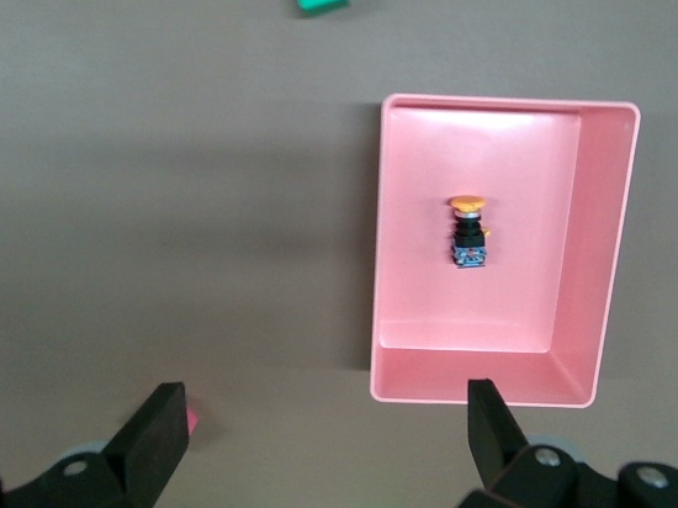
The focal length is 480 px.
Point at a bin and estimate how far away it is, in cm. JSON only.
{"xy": [607, 249], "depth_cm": 48.7}
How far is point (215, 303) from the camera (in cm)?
59.6
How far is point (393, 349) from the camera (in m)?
0.605
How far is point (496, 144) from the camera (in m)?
0.548
